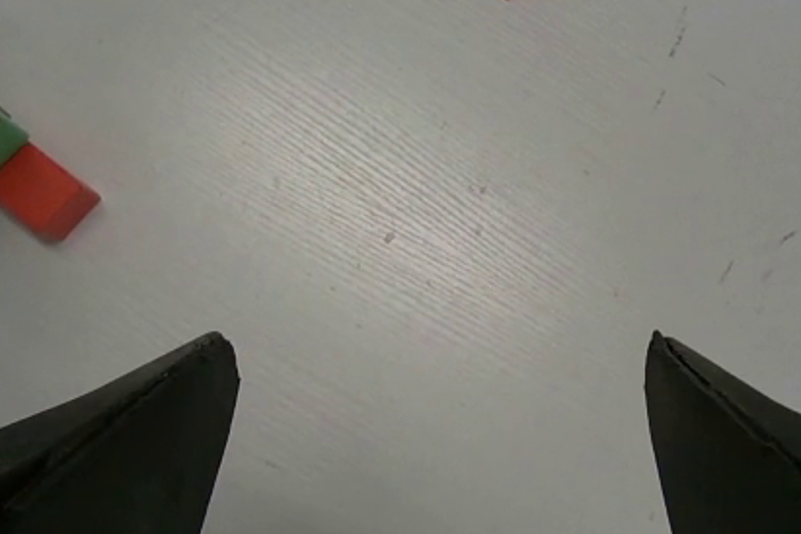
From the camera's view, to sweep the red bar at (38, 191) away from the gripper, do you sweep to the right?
no

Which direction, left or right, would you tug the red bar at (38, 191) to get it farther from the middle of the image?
left

